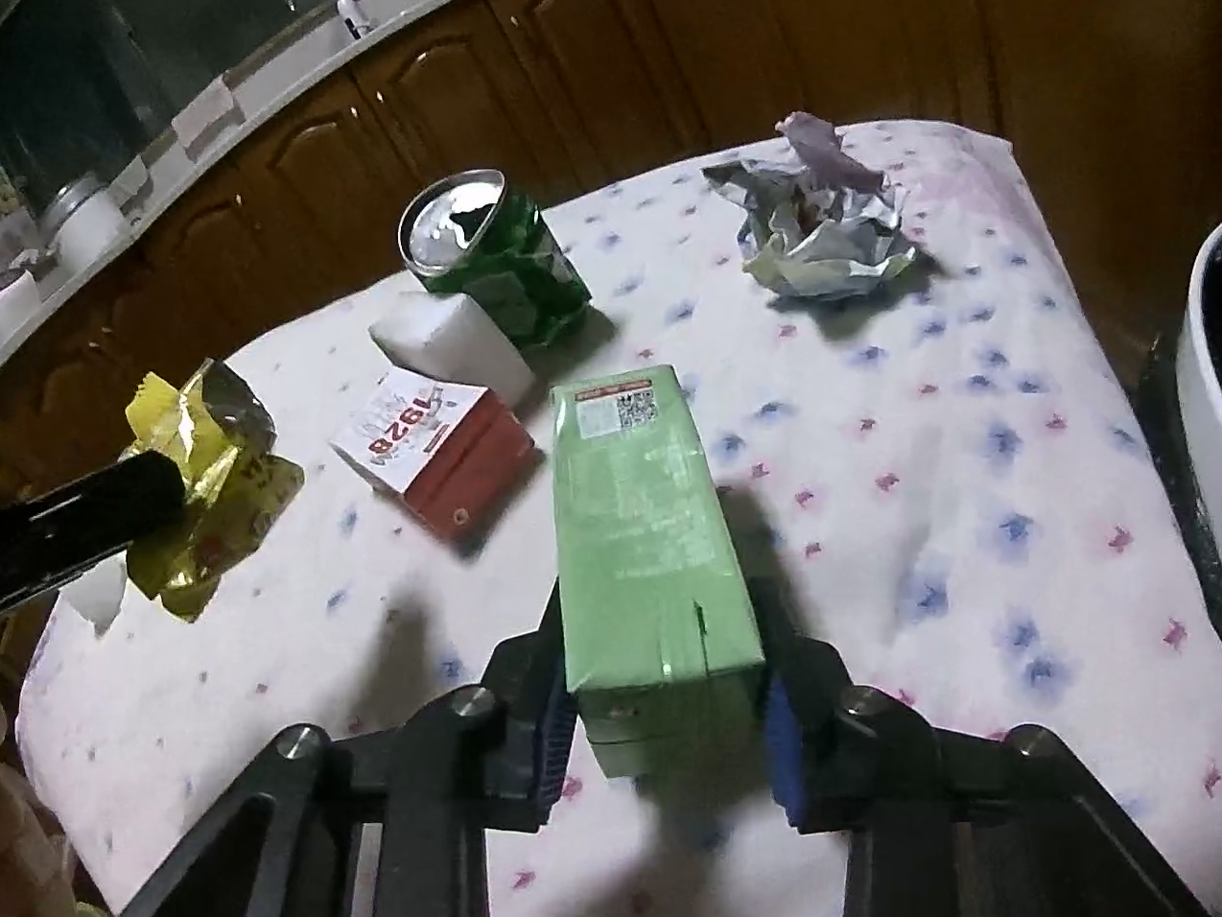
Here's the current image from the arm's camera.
(1) For this image, determine the depth of the green carton at <647, 539>. Give it in inches. Roughly is fine.
Solution: It's roughly 4 inches from the lens.
(2) Tell me which of the flowered tablecloth at <985, 471> and the white block at <456, 347> sits nearer to the lens.
Solution: That's the flowered tablecloth.
(3) Given the crushed green can at <496, 261> and the crumpled wrapper at <825, 220>, return the one farther from the camera.
Solution: I think the crushed green can.
